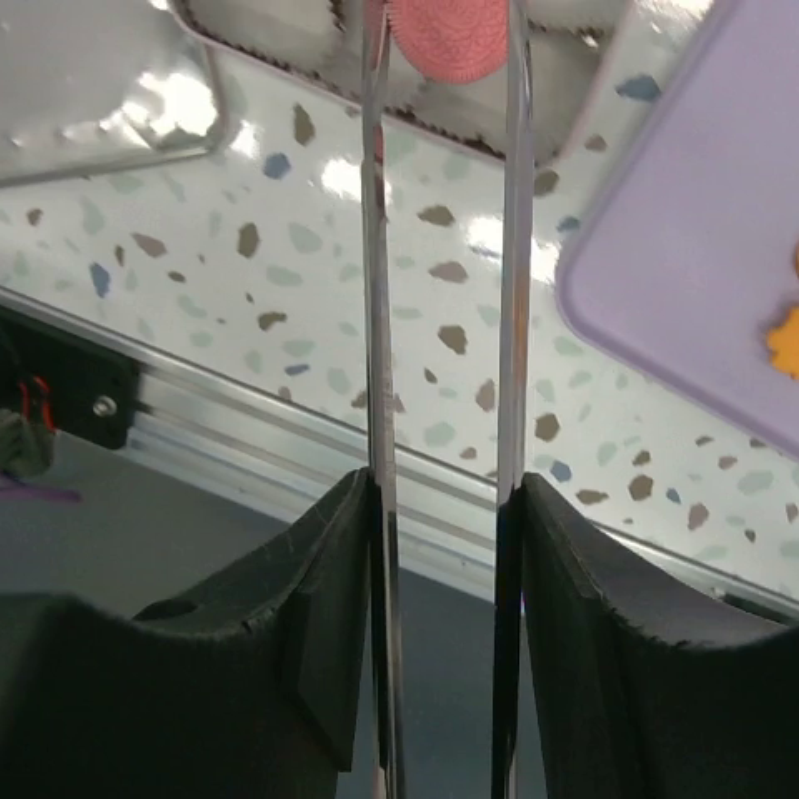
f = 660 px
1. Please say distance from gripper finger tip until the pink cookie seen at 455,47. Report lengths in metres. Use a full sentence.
The gap between the jaw tips and the pink cookie seen at 455,47 is about 0.129 metres.
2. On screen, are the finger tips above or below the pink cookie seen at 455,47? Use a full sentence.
The finger tips appear below the pink cookie seen at 455,47 in the picture.
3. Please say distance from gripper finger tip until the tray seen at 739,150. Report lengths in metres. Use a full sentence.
The gap between the jaw tips and the tray seen at 739,150 is about 0.252 metres.
